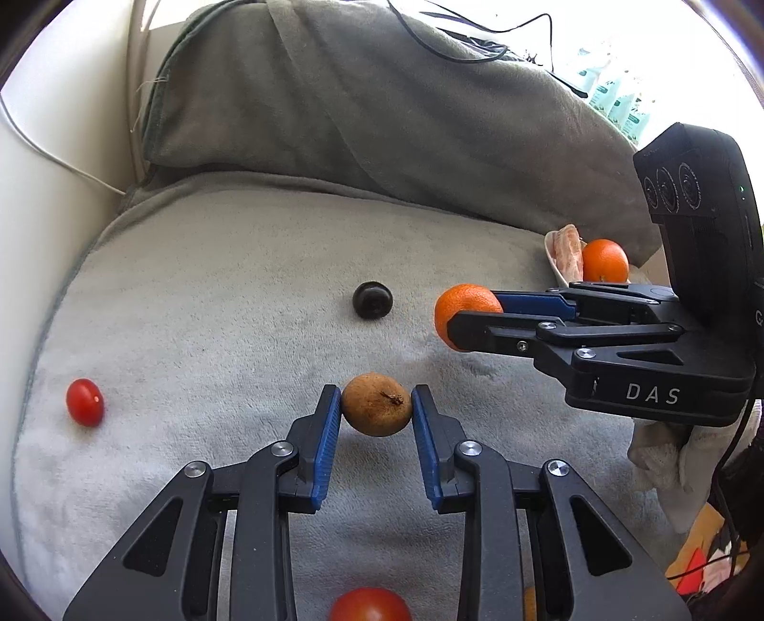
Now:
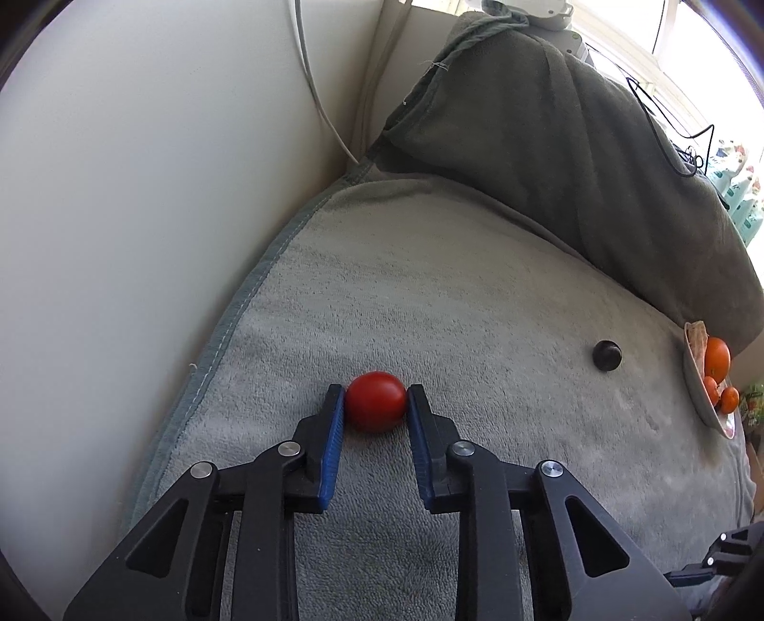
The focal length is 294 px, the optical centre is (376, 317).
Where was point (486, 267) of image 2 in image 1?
[219, 249]
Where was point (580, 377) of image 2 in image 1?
[320, 336]
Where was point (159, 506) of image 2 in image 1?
on the gripper
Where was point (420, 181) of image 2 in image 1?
[181, 186]
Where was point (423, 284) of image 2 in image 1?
[147, 290]
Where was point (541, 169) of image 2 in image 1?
[294, 125]
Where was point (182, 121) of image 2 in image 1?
out of view
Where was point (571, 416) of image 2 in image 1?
[290, 386]
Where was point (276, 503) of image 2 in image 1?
on the gripper
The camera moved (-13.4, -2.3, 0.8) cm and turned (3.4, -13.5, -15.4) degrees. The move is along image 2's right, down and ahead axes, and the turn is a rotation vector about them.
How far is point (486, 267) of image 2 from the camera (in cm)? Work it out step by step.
Match in image 1: (219, 249)
Lens distortion: too large to triangulate
Estimated depth ≈ 20.5 cm
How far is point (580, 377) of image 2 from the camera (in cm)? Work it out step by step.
Match in image 1: (320, 336)
Lens distortion: too large to triangulate
Estimated depth ≈ 16.1 cm
